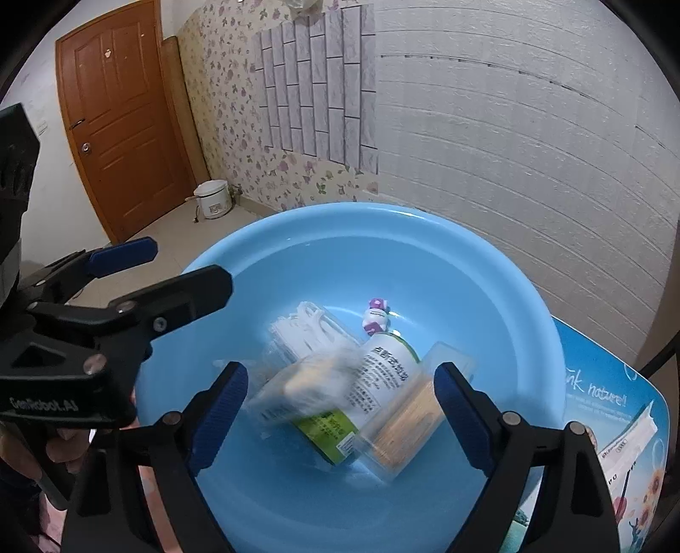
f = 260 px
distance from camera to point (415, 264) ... 8.5 inches
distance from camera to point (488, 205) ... 23.2 inches
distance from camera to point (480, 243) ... 7.0 inches
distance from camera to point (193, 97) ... 49.4 inches
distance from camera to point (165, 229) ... 62.8 inches
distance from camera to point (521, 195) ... 19.8 inches
